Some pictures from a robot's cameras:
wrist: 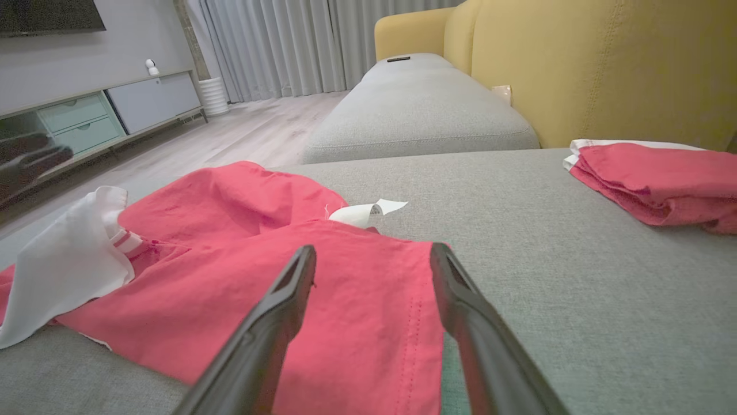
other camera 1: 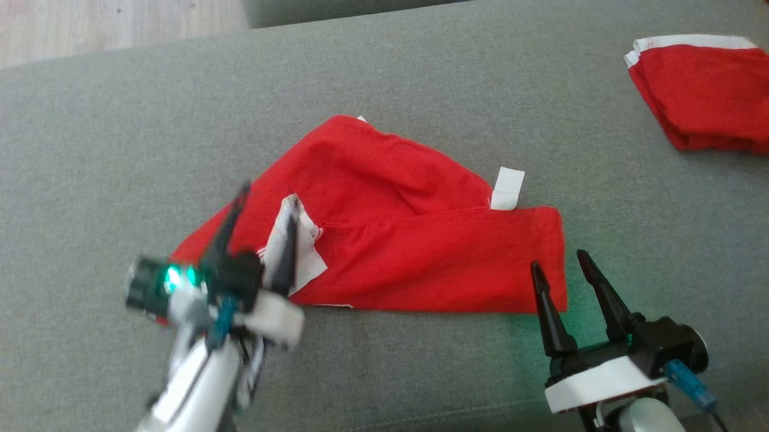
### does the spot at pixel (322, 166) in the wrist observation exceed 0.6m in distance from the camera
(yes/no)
no

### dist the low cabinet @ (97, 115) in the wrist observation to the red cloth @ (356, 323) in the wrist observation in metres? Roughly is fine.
approx. 2.6m

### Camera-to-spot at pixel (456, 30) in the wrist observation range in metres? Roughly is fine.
approx. 1.8m

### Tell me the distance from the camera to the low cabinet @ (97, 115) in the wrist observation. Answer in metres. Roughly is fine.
approx. 1.8m

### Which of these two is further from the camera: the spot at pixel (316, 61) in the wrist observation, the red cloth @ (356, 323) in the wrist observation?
the spot at pixel (316, 61) in the wrist observation

